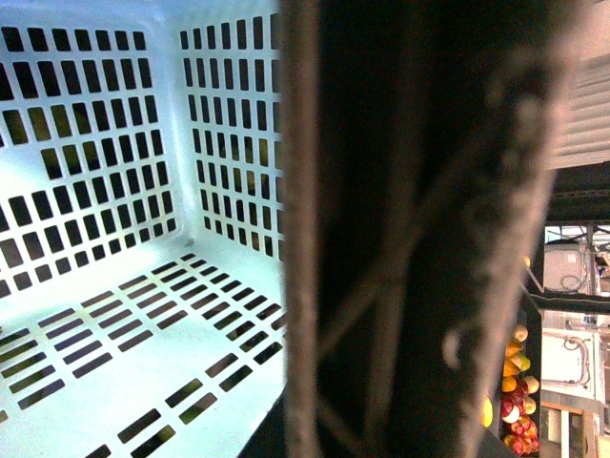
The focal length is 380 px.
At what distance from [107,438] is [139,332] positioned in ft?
0.245

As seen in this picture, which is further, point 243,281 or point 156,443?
point 243,281

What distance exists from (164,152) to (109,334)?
149 mm

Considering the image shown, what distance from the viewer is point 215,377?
0.815 ft

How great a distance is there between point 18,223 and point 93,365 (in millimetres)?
107

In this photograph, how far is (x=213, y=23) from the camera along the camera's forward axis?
0.255m

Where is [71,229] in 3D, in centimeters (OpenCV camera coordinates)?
(-17.6, -0.4, 28.5)

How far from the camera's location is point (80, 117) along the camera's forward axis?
263mm

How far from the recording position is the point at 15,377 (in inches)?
9.47

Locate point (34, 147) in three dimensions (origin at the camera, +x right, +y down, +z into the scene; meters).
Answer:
(-0.177, -0.057, 0.247)

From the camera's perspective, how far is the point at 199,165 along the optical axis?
322 millimetres

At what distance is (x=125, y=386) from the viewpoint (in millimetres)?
239

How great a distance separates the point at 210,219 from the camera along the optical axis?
0.340 m

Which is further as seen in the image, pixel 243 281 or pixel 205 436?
pixel 243 281

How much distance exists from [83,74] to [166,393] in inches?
8.47

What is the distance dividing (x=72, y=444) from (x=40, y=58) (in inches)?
8.95

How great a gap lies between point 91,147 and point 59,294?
116 mm

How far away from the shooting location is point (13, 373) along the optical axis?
0.243 meters

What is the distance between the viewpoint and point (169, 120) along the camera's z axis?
12.29 inches

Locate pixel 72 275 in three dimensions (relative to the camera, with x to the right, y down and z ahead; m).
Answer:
(-0.181, 0.032, 0.294)
